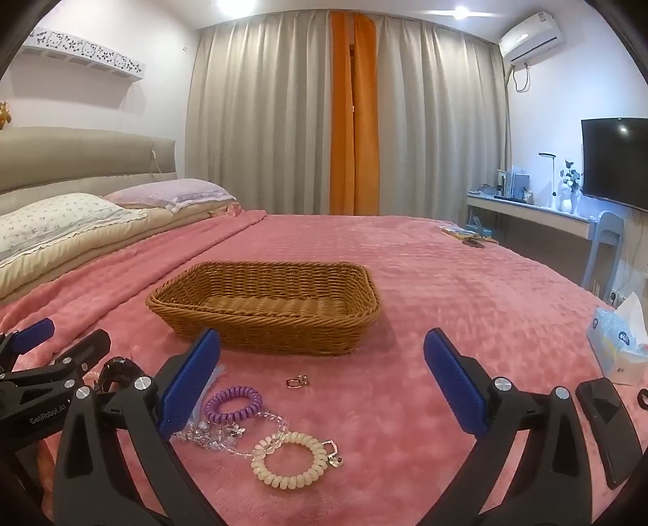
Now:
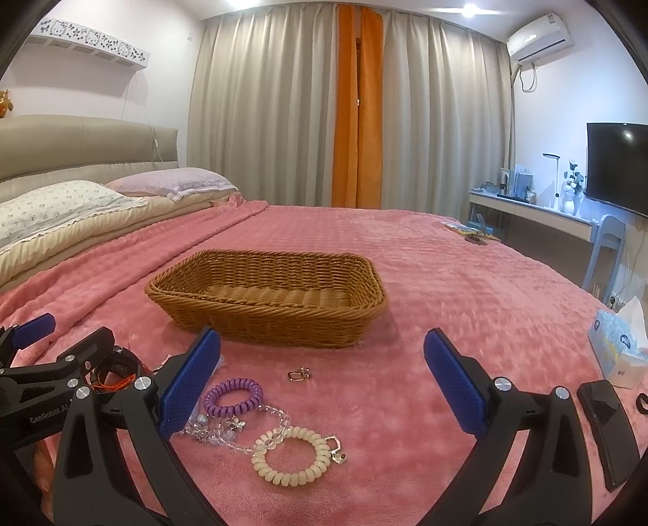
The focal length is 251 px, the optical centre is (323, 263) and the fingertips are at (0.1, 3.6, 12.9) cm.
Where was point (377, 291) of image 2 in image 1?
[372, 299]
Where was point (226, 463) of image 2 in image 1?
[226, 468]
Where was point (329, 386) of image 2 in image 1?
[326, 393]
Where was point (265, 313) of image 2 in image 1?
[263, 323]
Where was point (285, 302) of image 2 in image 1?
[283, 311]
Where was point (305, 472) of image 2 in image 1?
[302, 475]
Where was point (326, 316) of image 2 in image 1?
[322, 325]
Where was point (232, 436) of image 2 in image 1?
[232, 442]
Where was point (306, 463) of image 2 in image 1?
[304, 466]
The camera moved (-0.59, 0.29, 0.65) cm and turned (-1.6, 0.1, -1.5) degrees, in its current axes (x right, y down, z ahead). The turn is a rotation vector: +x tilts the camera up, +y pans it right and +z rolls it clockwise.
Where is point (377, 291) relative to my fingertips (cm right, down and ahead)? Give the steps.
In image 1: (372, 299)
Lens distortion: small
With the camera's turn undone = (372, 299) rotated by (1.6, -0.1, 1.5) degrees = (371, 293)
Parallax in x = 371 - 377 = -6 px, too small to triangulate
Depth by eye ≈ 26.9 cm
Right of the camera ≈ 5.9 cm
Down from the camera ≈ 3.1 cm
From the fingertips = (right, down, depth) - fingertips = (5.9, 3.1, 26.9) - (0.1, 3.6, 12.9) = (5.8, -0.5, 14.0) cm
Is that point where the fingertips would close? no
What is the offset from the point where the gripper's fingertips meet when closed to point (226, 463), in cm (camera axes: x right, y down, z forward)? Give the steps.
In image 1: (226, 468)
Lens distortion: too large to triangulate
Depth by eye ≈ 12.4 cm
Right of the camera ≈ -6.9 cm
Down from the camera ≈ 14.2 cm
From the fingertips = (right, down, depth) - fingertips = (-6.9, 14.2, 12.4) - (0.1, 3.6, 12.9) = (-7.0, 10.6, -0.5) cm
Is that point where the fingertips would close? no
